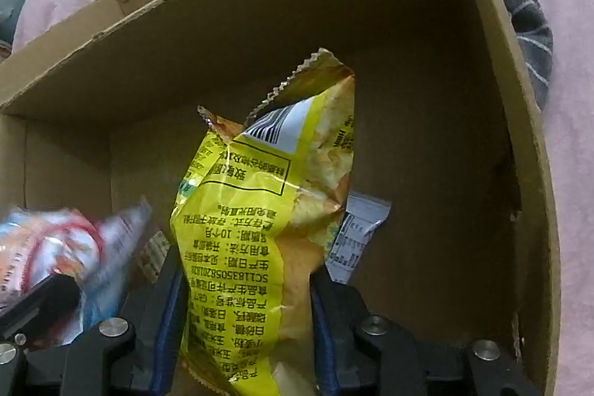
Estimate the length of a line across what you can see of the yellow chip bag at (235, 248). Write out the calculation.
Physical size: about 4.4 cm
Endpoints: (173, 241), (326, 259)
Size in pixels = sqrt((326 - 173)^2 + (259 - 241)^2) = 154 px
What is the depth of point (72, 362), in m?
0.07
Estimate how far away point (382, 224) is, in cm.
18.1
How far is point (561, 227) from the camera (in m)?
0.14
